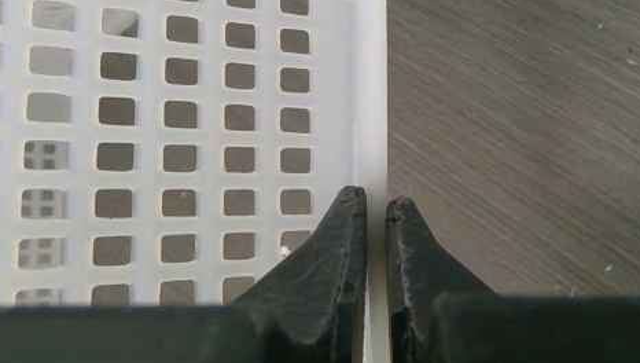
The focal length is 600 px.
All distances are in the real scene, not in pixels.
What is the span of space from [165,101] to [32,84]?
30mm

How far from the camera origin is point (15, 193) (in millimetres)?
146

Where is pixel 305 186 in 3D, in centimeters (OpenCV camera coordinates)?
(-0.3, 0.1, 15.7)

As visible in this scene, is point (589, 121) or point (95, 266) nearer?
point (95, 266)

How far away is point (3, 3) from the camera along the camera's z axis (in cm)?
14.6

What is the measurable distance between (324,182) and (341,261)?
0.059 metres

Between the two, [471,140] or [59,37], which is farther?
[471,140]

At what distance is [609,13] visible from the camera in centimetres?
25.0

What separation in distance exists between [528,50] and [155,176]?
0.192 meters

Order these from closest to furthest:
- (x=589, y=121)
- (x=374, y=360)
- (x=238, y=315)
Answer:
(x=238, y=315) → (x=374, y=360) → (x=589, y=121)

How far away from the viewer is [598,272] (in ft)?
0.821

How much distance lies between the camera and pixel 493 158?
0.908 ft

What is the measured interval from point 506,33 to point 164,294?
0.664 feet

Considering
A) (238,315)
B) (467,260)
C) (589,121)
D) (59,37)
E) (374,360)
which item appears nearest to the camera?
(238,315)

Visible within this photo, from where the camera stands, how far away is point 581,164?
25.5 cm

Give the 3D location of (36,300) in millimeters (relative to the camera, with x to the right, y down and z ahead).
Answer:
(-64, 27, 146)

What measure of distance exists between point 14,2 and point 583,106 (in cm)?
22.0

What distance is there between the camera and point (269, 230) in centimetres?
15.6

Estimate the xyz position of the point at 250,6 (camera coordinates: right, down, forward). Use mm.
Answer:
(-18, -46, 157)

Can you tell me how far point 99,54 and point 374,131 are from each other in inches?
2.75

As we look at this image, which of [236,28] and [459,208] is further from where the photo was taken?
[459,208]

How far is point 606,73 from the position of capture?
25.0cm

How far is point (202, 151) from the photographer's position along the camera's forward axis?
154 millimetres
